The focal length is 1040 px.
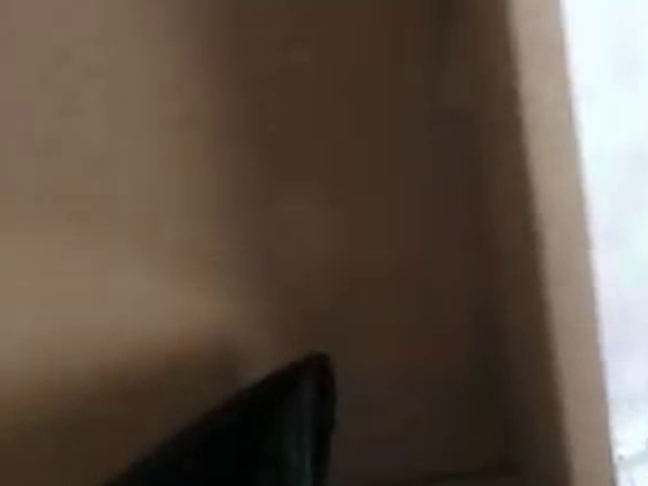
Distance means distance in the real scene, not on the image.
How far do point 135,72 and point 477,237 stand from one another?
5.4cm

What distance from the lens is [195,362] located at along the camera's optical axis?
0.163 metres

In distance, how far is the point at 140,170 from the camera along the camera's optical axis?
15.5 cm

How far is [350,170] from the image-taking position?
15.3 cm

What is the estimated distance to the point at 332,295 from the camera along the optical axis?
15.8cm

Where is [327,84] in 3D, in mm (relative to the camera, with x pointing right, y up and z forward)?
(1, 22, 150)

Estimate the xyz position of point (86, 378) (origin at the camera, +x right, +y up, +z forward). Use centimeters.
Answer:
(-3.6, -2.1, 16.4)

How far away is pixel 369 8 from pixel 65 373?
0.237ft

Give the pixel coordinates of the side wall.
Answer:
(561, 311)

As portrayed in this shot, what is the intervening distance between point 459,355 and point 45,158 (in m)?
0.068

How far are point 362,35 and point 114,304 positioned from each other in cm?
5.5

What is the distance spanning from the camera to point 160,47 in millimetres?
150

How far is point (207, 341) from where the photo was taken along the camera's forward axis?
0.162m

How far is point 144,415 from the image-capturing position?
16.5cm

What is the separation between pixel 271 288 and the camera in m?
0.159
